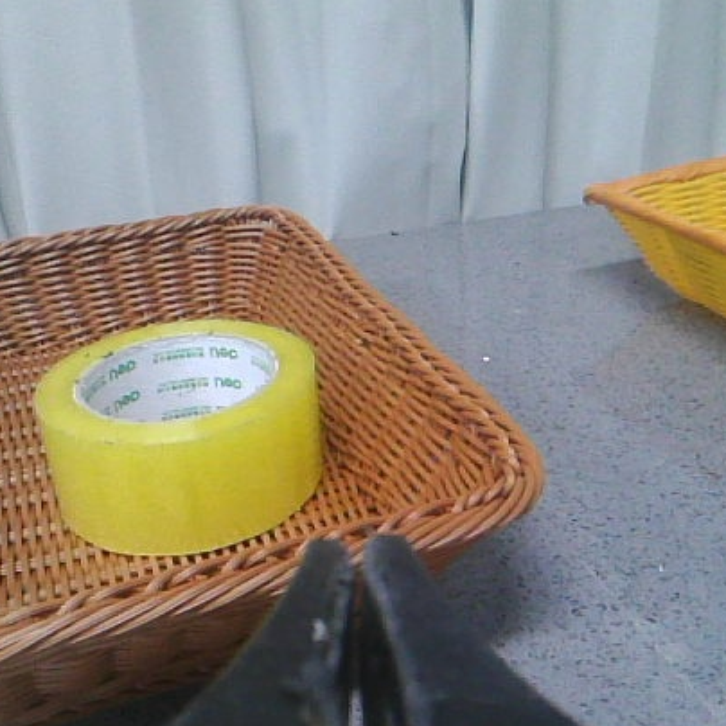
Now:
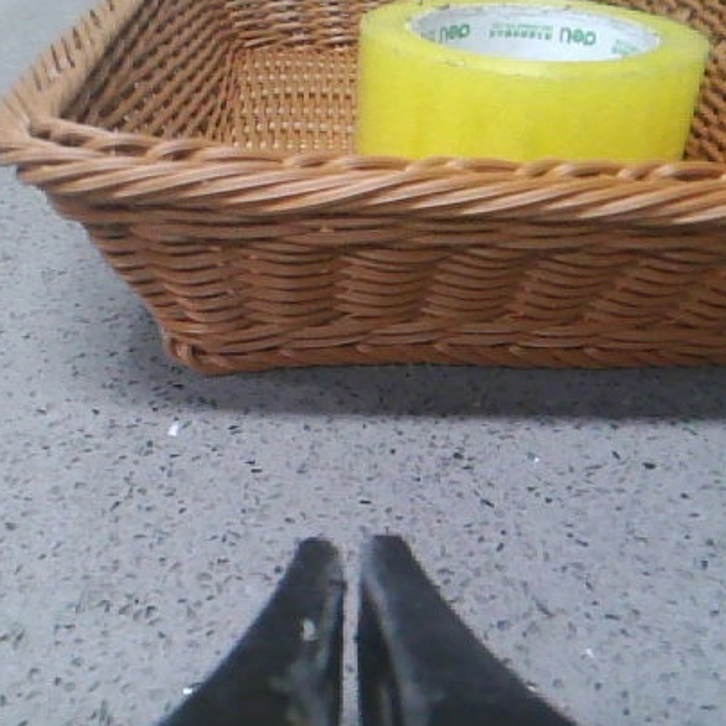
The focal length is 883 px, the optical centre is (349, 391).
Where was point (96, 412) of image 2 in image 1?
out of view
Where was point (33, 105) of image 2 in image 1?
out of view
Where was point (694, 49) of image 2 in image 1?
[302, 374]
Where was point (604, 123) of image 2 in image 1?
[241, 458]
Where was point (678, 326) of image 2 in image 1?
hidden
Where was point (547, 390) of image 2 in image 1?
hidden
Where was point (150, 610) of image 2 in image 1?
out of view
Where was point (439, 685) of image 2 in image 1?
on the gripper
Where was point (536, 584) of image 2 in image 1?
out of view
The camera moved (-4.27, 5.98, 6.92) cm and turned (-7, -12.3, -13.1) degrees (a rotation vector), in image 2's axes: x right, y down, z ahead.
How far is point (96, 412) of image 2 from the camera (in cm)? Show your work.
Match in image 1: out of view, so can't triangulate
Depth: about 21.9 cm
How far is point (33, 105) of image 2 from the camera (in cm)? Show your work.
Match in image 1: out of view, so can't triangulate
Depth: about 20.1 cm
